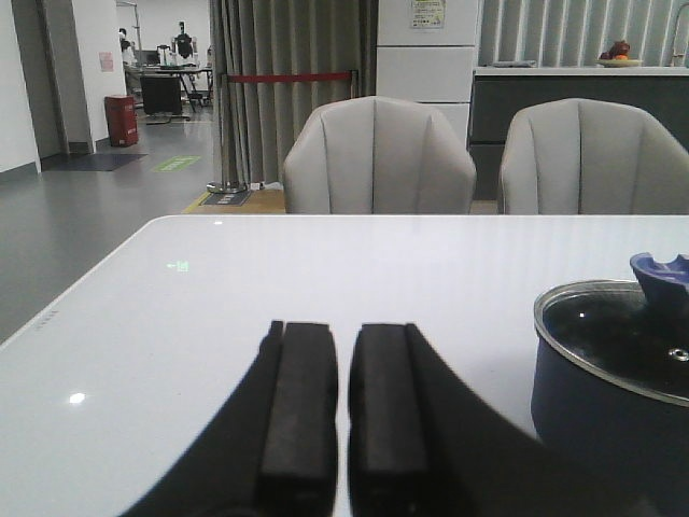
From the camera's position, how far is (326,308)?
1.946 feet

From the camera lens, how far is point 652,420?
0.303 metres

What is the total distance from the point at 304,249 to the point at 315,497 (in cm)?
69.9

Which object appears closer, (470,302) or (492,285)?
(470,302)

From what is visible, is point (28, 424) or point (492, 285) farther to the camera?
point (492, 285)

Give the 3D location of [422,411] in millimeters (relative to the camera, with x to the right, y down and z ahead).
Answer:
(13, 29, 87)

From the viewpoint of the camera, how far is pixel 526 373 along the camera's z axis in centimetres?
47.4

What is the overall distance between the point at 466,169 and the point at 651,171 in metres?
0.454

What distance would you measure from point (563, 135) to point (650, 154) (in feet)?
0.677

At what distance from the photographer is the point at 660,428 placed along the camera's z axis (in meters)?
0.302

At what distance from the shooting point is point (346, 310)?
0.588 m

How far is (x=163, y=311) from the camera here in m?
0.587

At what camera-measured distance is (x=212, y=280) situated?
665 mm

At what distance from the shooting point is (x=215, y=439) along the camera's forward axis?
0.250ft

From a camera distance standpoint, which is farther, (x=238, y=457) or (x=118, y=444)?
(x=118, y=444)

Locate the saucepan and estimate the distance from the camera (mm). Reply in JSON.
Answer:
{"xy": [602, 400], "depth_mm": 321}

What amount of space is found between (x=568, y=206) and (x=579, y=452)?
1137 mm

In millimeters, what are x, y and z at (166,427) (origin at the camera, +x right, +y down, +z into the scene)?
(-137, 147, 405)
